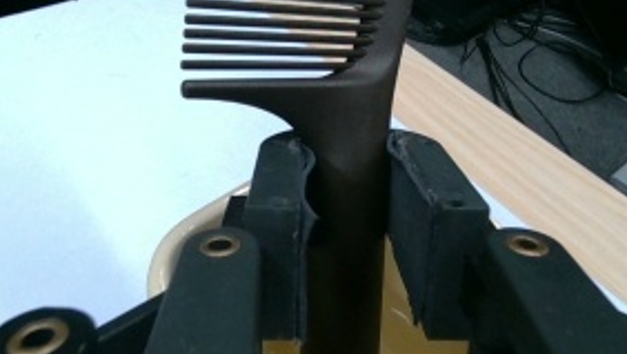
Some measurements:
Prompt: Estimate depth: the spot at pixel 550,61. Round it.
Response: about 1.53 m

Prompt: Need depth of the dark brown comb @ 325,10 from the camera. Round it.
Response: about 0.09 m

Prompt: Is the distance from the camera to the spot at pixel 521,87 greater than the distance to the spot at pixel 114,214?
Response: yes

